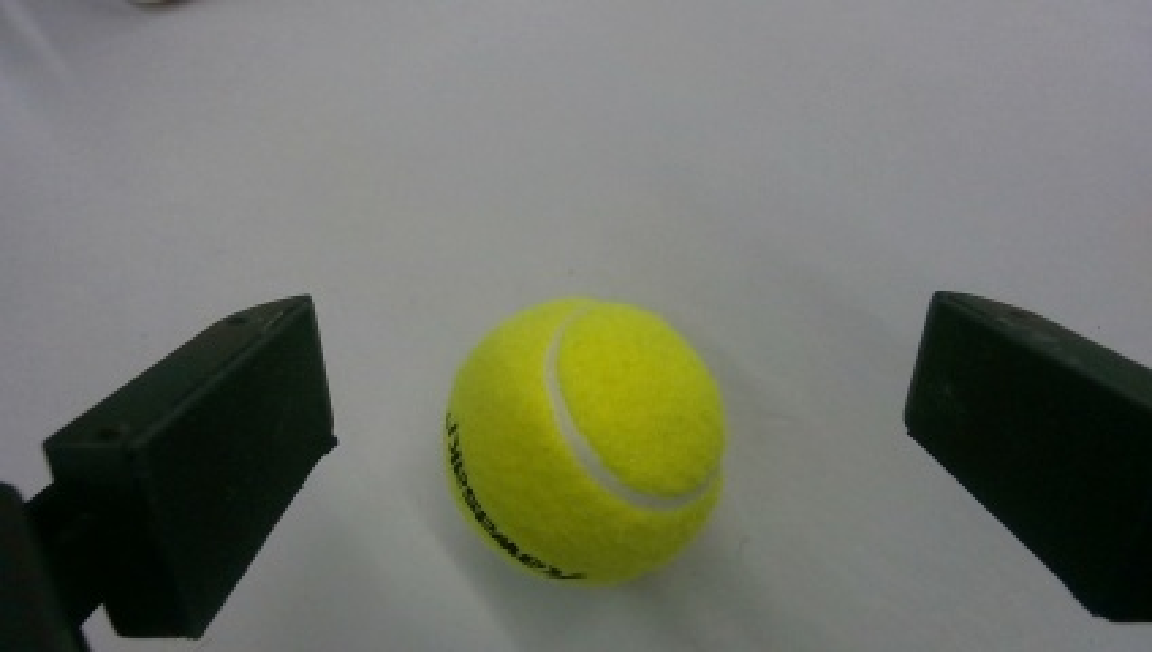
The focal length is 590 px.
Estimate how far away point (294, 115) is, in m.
0.25
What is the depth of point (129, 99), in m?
0.26
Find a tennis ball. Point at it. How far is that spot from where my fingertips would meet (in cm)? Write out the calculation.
Where the fingertips would meet: pixel (621, 371), depth ≈ 11.2 cm
Tennis ball: pixel (585, 419), depth ≈ 11.4 cm
Forward = object depth − fingertip depth = 11.4 − 11.2 = 0.2 cm
Right of the fingertips ≈ -0.7 cm
Down from the fingertips ≈ 1.0 cm
Straight-line distance = √(forward² + right² + down²) = √(0.2² + (-0.7)² + 1.0²) = 1.2 cm
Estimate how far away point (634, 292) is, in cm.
20.0
